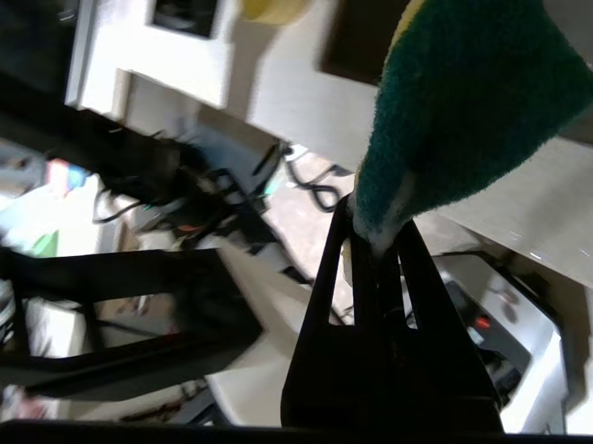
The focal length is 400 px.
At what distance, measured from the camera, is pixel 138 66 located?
3.128 ft

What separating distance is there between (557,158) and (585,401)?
963mm

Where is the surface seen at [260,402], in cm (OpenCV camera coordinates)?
(-2.6, 13.3, 29.6)

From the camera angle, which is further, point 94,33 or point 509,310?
point 94,33

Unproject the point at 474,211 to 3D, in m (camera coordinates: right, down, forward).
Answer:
(0.167, -0.010, 0.358)

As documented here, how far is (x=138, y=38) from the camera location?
37.89 inches

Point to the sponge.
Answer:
(466, 105)

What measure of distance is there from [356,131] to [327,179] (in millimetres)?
1034

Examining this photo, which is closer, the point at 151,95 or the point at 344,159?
the point at 344,159

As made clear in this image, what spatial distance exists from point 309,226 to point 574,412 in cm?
100.8

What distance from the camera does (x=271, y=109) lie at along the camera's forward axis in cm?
59.0

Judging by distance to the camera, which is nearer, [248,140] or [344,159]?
[344,159]

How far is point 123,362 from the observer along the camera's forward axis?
256mm

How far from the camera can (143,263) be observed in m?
0.315

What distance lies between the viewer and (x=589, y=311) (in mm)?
958

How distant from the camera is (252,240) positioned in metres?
0.632

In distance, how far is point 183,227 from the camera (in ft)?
2.163

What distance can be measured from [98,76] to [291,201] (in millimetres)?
781
